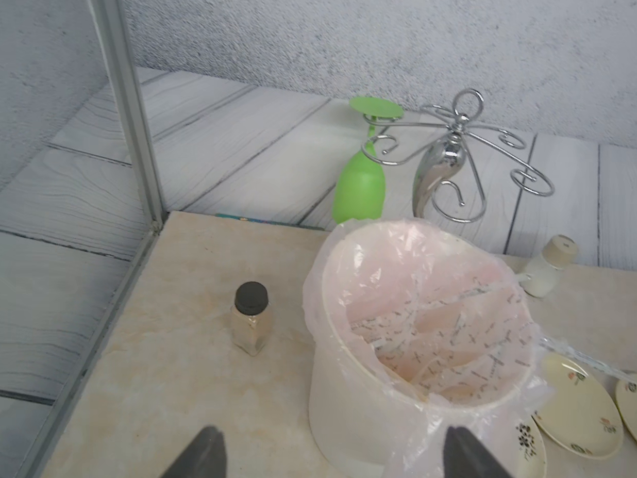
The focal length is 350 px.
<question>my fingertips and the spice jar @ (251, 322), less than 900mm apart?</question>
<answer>yes</answer>
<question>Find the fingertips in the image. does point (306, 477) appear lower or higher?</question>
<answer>lower</answer>
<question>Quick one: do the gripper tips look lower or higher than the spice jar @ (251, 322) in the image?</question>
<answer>lower</answer>
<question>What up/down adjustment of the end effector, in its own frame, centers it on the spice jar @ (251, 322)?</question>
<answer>down by 198mm</answer>
